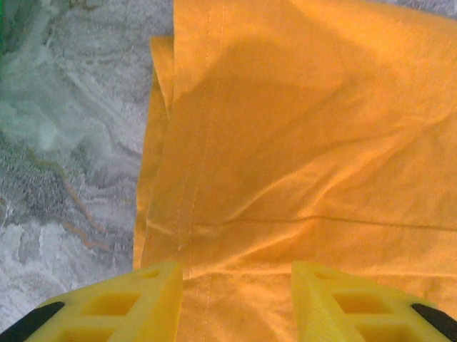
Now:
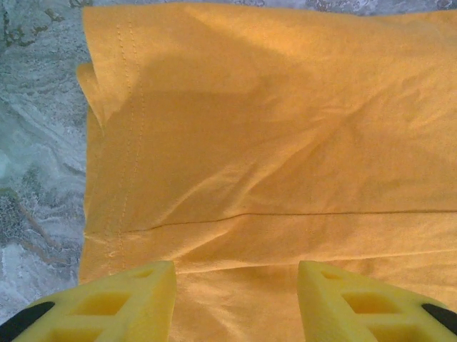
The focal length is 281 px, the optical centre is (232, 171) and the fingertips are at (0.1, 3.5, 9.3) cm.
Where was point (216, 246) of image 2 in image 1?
[283, 248]
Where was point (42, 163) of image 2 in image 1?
[94, 139]
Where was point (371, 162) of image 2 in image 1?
[451, 176]
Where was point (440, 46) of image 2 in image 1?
out of view
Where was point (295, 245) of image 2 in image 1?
[368, 255]
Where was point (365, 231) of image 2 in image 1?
[444, 247]
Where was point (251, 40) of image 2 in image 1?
[343, 33]
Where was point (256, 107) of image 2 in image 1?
[339, 106]
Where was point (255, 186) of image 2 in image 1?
[330, 189]
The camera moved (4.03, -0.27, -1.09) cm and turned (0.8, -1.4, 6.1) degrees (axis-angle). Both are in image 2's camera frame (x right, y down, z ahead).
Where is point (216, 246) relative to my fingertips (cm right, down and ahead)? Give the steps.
In image 1: (283, 248)
Lens distortion: small
With the camera's turn undone = (283, 248) rotated by (-0.8, 1.4, -6.1) degrees = (299, 246)
Shift in x = 299 - 216 = 83 px
Pixels from centre = 299 - 232 = 67 px
Depth = (focal length · move right - pixels from centre · move ahead) / shift = (281 · 4.03 - 67 · (-1.09)) / 83 = (1132.43 - (-73.03)) / 83 = 1205.46 / 83 = 14.5 cm
Right of the camera = (x - centre x) · depth / focal length = (216 - 232) · 14.5 / 281 = -0.8 cm
Down from the camera = (y - centre y) · depth / focal length = (246 - 171) · 14.5 / 281 = 3.9 cm
From the fingertips = (right, down, depth) - fingertips = (-0.8, 3.9, 14.5) - (0.1, 3.5, 9.3) = (-0.9, 0.4, 5.2) cm
Would the fingertips close on that exact spot? no
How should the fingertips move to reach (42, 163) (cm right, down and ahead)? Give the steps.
In image 1: (94, 139)
Lens distortion: small
With the camera's turn undone = (94, 139) rotated by (-0.8, 1.4, -6.1) degrees = (100, 158)
Shift in x = 100 - 42 = 58 px
Pixels from centre = 100 - 232 = -132 px
Depth = (focal length · move right - pixels from centre · move ahead) / shift = (281 · 4.03 - (-132) · (-1.09)) / 58 = (1132.43 - 143.88) / 58 = 988.55 / 58 = 17.0 cm
Right of the camera = (x - centre x) · depth / focal length = (42 - 232) · 17.0 / 281 = -11.5 cm
Down from the camera = (y - centre y) · depth / focal length = (163 - 171) · 17.0 / 281 = -0.5 cm
From the fingertips = (right, down, depth) - fingertips = (-11.5, -0.5, 17.0) - (0.1, 3.5, 9.3) = (-11.6, -4.0, 7.7) cm
Would the fingertips close on that exact spot? no
